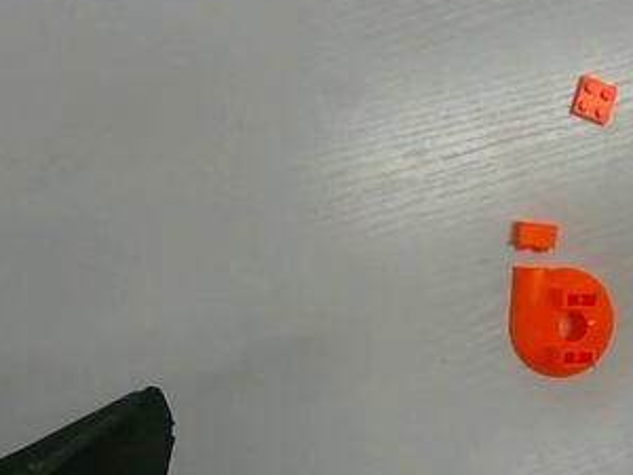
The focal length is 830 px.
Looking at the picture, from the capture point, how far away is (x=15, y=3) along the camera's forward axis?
1.052 feet

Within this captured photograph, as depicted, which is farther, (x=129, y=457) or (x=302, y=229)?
(x=302, y=229)

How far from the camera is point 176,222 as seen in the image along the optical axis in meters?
0.327

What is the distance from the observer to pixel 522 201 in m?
0.339

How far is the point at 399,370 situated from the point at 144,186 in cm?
12.2

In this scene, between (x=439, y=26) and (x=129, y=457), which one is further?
(x=439, y=26)

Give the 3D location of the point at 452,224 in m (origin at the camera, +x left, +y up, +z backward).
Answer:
(-0.056, 0.005, -0.337)

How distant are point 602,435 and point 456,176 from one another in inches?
5.16

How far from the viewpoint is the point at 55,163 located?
0.323 meters

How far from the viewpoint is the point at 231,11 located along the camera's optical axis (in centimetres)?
32.7

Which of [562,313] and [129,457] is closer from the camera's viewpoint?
[129,457]

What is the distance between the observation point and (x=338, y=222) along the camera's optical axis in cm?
33.3

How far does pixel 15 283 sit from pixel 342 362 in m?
0.125

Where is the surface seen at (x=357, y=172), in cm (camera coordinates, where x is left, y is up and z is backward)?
(-1.7, 2.6, -33.3)

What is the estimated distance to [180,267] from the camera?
32.8 cm

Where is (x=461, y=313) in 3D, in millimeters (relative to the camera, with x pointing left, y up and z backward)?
(-60, -31, -338)

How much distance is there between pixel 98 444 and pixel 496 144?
0.814ft

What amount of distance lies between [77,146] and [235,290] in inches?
3.06

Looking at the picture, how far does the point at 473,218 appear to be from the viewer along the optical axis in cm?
33.8

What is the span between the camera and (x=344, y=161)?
0.333 metres

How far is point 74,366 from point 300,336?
0.279ft
